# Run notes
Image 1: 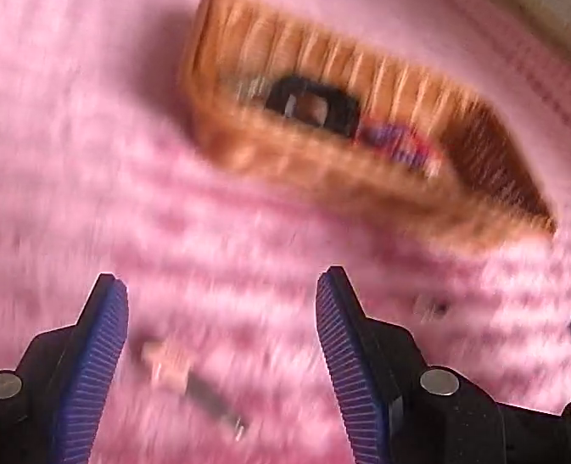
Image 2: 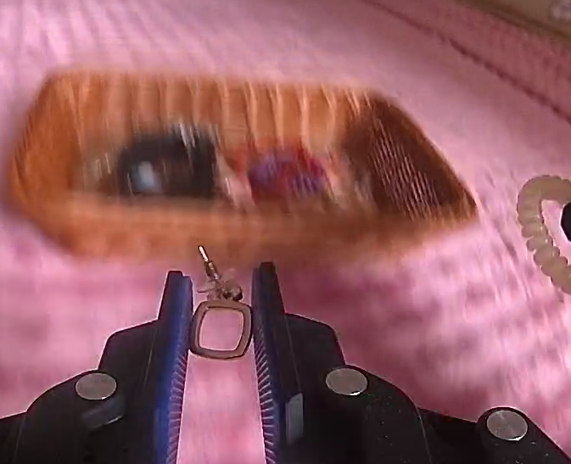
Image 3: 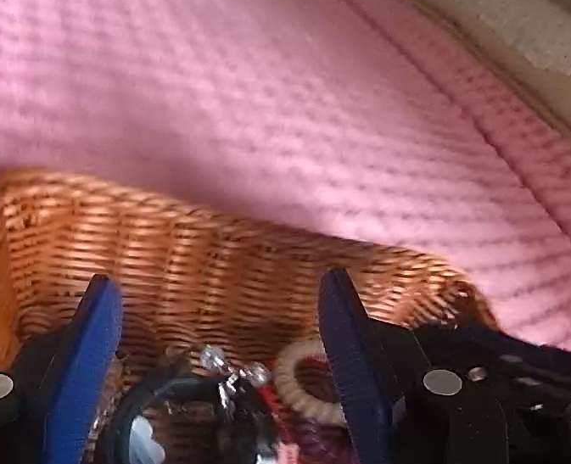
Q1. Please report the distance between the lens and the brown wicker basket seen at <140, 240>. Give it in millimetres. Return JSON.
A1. {"result_mm": 240}

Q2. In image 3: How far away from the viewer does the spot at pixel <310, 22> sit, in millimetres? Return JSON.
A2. {"result_mm": 787}

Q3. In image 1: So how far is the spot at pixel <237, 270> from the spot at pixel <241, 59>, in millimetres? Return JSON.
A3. {"result_mm": 216}

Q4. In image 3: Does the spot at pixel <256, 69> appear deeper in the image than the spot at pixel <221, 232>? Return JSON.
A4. {"result": true}

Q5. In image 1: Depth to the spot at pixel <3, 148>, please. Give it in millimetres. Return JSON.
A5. {"result_mm": 255}

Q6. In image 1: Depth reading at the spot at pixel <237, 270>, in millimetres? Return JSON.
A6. {"result_mm": 278}

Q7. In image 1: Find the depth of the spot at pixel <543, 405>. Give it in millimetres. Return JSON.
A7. {"result_mm": 306}

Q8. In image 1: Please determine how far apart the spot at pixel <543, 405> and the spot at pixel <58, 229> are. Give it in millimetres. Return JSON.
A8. {"result_mm": 314}

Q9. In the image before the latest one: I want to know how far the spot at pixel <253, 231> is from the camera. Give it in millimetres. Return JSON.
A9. {"result_mm": 277}

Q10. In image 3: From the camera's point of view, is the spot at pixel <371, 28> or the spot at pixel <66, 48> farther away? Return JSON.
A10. {"result": "spot at pixel <371, 28>"}

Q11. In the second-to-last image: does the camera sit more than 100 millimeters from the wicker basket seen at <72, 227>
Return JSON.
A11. {"result": true}

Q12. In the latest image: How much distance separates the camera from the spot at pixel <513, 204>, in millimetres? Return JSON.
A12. {"result_mm": 649}

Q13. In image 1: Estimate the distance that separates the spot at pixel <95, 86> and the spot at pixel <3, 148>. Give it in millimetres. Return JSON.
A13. {"result_mm": 96}

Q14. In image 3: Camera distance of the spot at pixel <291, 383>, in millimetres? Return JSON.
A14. {"result_mm": 245}

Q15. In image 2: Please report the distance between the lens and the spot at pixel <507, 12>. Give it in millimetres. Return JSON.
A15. {"result_mm": 1012}

